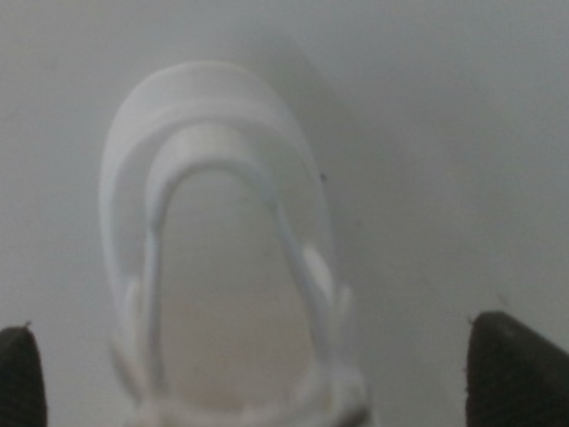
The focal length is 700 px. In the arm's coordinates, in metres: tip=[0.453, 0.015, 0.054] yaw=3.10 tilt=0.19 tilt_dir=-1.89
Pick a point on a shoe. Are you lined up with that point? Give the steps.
Shoe: at (227, 268)
Spot straight below the gripper: (248, 288)
Error right in the picture ≈ -0.004 m
Error up in the picture ≈ 0.005 m
Picture right, in the arm's axes = (cos(yaw), sin(yaw)) = (cos(3.10), sin(3.10)) = (-0.999, 0.042)
Picture up, in the arm's axes = (-sin(yaw), cos(yaw)) = (-0.042, -0.999)
Move = error right × picture right + error up × picture up = -0.004 × (-0.999, 0.042) + 0.005 × (-0.042, -0.999) = (0.004, -0.005) m
New position = tip + move = (0.453, 0.015) + (0.004, -0.005) = (0.457, 0.010) m
Distance to move = √(0.004² + (-0.005)²) = 0.006 m
Lined up (within 0.02 m)? 0.006 < 0.02, so yes
